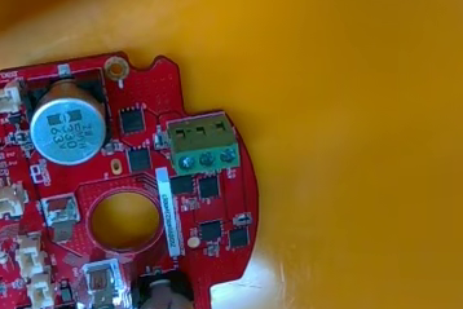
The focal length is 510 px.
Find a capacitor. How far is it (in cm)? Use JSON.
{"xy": [69, 124], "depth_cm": 10.9}
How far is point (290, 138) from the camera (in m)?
0.138
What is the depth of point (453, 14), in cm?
12.5
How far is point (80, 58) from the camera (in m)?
0.122
